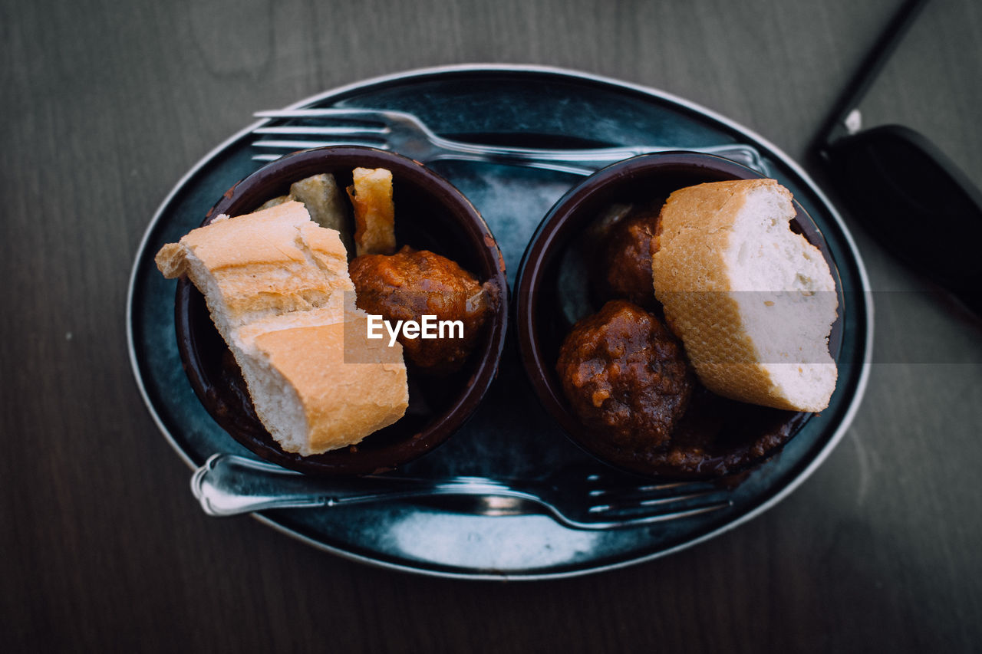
> what is distance of the fork @ x=485, y=493 to the camera
Measure in meters.
0.280 meters
> What does the tray rim @ x=568, y=74 measure lengthwise? Measure in meters.
0.302 meters
> How wide should I open the fingers to get around the meatball in sauce @ x=624, y=374? Measure in meters.
0.045 meters
> Tell me the width of the tray rim @ x=568, y=74 in the real world. Measure in meters.
0.208 meters
> Next, the distance between the meatball in sauce @ x=624, y=374 and the crusty white bread chunk @ x=294, y=327. Measure in meters.
0.099 meters
> Which has the lower depth value, the tray rim @ x=568, y=74 or the crusty white bread chunk @ x=294, y=327?
the crusty white bread chunk
